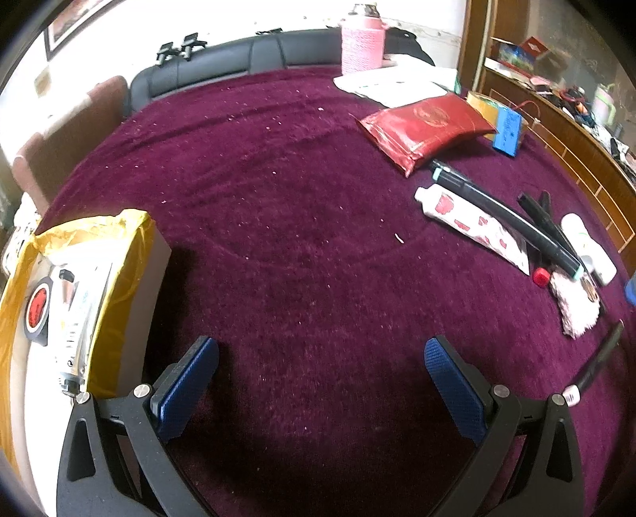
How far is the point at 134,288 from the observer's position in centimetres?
9.6

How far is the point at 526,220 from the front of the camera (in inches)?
4.89

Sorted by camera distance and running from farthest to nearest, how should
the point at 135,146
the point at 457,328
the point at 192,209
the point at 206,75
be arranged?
the point at 206,75 → the point at 135,146 → the point at 192,209 → the point at 457,328

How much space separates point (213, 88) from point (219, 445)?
58.9 cm

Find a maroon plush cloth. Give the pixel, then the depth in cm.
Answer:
[278,207], 16.3 cm

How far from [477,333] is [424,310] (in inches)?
1.39

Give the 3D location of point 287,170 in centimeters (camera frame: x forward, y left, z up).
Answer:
(18.7, 2.6, 8.1)

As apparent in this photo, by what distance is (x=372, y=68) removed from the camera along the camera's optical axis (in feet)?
1.09

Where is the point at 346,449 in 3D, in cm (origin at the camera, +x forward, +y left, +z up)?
(8.4, -1.2, -7.8)

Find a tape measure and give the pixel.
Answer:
(38,306)

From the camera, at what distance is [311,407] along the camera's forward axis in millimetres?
96

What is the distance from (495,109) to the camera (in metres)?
0.21

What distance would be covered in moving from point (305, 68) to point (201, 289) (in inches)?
21.43

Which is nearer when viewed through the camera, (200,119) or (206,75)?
(200,119)

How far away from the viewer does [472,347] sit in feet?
0.35

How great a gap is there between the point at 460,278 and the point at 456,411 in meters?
0.09

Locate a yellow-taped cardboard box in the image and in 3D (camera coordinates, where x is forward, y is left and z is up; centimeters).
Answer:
[119,254], at (9.2, 10.0, 0.7)

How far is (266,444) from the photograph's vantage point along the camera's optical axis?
86 mm

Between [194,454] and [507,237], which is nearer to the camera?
[194,454]

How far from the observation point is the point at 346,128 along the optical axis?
23.1cm
